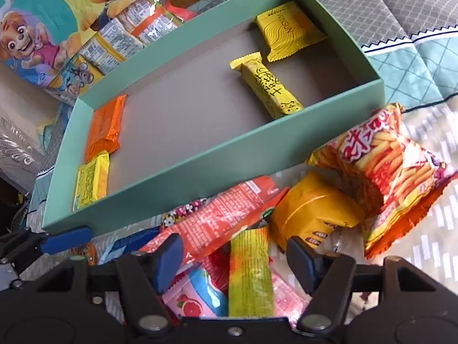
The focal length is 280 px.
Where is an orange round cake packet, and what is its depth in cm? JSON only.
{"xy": [313, 215], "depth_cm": 17.2}
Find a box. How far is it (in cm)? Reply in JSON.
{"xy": [186, 196], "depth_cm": 25.4}
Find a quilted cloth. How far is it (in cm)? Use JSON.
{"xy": [447, 50], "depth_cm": 19.4}
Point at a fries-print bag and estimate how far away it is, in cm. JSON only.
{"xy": [384, 170], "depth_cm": 13.9}
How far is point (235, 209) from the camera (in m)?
0.199
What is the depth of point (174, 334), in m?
0.052
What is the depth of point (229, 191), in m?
0.215
